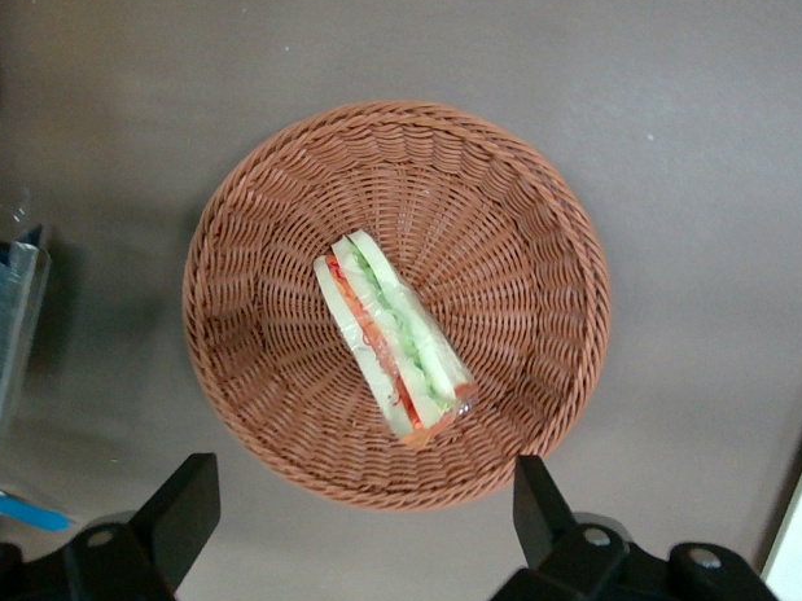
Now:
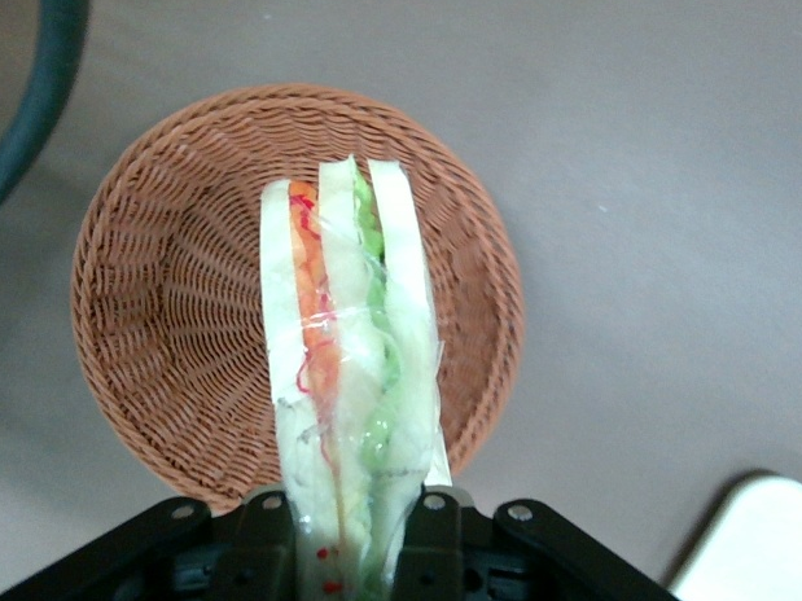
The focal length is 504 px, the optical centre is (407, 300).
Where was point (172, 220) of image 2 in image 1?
[254, 261]
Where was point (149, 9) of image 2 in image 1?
[180, 75]
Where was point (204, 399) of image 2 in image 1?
[323, 413]
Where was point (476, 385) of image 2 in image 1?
[574, 336]
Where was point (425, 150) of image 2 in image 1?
[475, 133]
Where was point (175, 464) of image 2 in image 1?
[319, 476]
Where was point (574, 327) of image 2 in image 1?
[649, 257]
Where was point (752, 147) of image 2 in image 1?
[790, 31]
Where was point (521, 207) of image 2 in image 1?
[571, 158]
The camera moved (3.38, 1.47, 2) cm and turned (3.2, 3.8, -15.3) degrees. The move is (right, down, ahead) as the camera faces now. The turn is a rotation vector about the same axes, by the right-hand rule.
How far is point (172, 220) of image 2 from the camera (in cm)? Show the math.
In image 1: (254, 261)
Lens distortion: small
With the camera's turn undone = (254, 261) rotated by (-3.2, -3.8, 15.3) degrees = (230, 244)
Shift in x = 230 - 172 = 58 px
Pixels from centre = 230 - 407 = -177 px
Depth = (focal length · move right - pixels from centre · move ahead) / shift = (504 · 3.38 - (-177) · 2) / 58 = (1703.52 - (-354)) / 58 = 2057.52 / 58 = 35.5 cm
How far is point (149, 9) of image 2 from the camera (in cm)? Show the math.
In image 1: (180, 75)
Lens distortion: small
With the camera's turn undone = (180, 75) rotated by (-3.2, -3.8, 15.3) degrees = (210, 46)
Shift in x = 210 - 149 = 61 px
Pixels from centre = 210 - 407 = -197 px
Depth = (focal length · move right - pixels from centre · move ahead) / shift = (504 · 3.38 - (-197) · 2) / 61 = (1703.52 - (-394)) / 61 = 2097.52 / 61 = 34.4 cm
